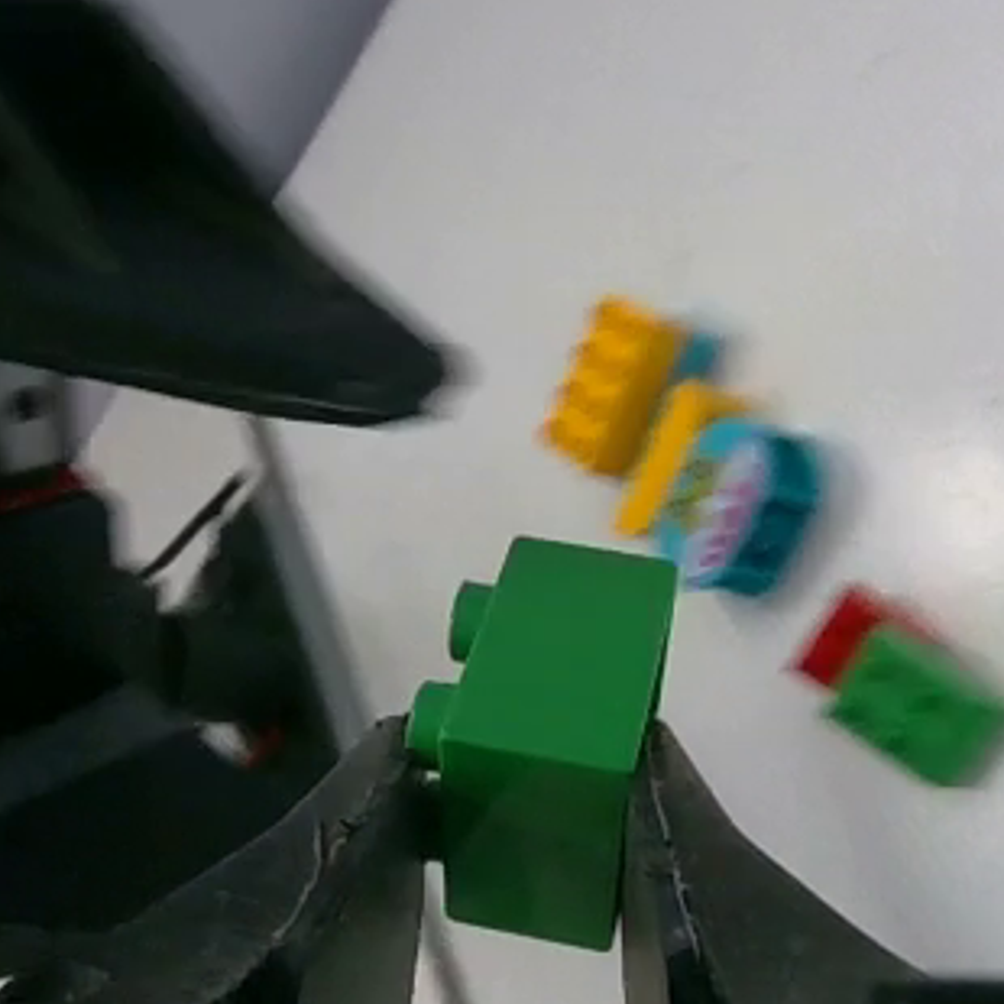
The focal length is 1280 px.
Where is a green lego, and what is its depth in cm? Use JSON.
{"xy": [532, 740], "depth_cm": 12.5}
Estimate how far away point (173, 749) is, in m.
0.211
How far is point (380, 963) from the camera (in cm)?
10.9
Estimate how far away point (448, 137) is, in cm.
63.2
